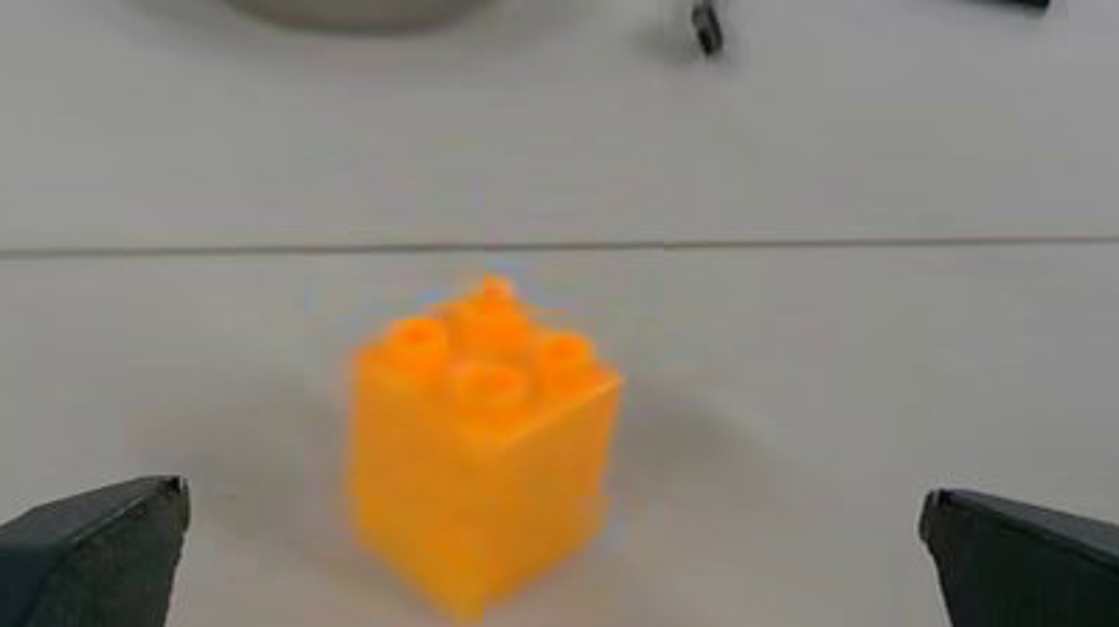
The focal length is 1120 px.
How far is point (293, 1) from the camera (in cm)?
39.4
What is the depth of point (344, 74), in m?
0.358
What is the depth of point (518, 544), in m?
0.186
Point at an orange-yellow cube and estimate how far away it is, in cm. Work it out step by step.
Position in the image: (487, 406)
Opposite edges: (368, 543), (586, 343)
Size in the image = √((586 - 368)² + (543 - 343)²) = 296 px
Real size ≈ 5.1 cm
Depth = focal length · real size / size in the image = 1120 · 5.1 / 296 = 19.3 cm
